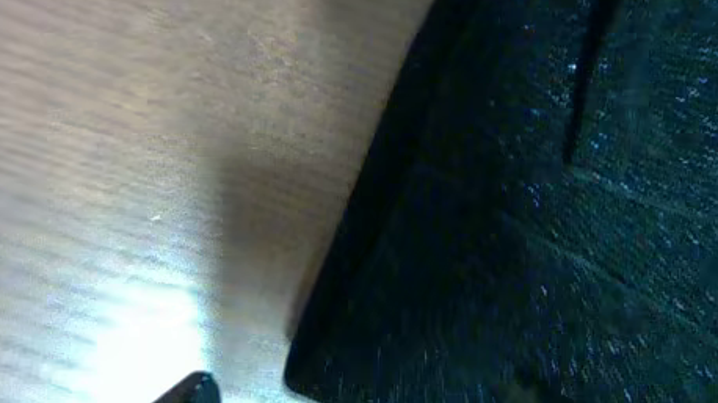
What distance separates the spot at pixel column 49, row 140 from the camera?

Looking through the camera, the spot at pixel column 49, row 140 is about 14.0 cm away.

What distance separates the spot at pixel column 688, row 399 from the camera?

Looking through the camera, the spot at pixel column 688, row 399 is about 16.2 cm away.

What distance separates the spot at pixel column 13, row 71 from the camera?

Looking through the camera, the spot at pixel column 13, row 71 is about 13.9 cm away.

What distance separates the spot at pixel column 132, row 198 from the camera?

Looking through the camera, the spot at pixel column 132, row 198 is about 14.3 cm away.

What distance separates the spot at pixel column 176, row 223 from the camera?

Looking through the camera, the spot at pixel column 176, row 223 is about 14.4 cm away.

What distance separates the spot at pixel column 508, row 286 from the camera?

Looking through the camera, the spot at pixel column 508, row 286 is about 15.5 cm away.

